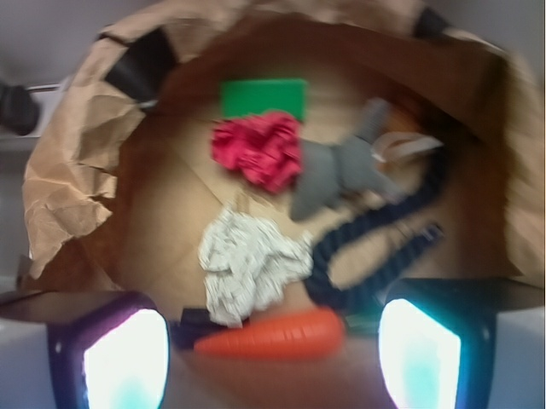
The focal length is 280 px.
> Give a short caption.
Assorted items in a paper-lined container
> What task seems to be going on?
A gripper seems to be reaching in to pick items out of a paper-lined container.
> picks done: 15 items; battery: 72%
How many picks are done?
15 items
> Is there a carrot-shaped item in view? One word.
Yes
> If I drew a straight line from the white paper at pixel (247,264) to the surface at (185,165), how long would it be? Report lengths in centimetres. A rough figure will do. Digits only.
10
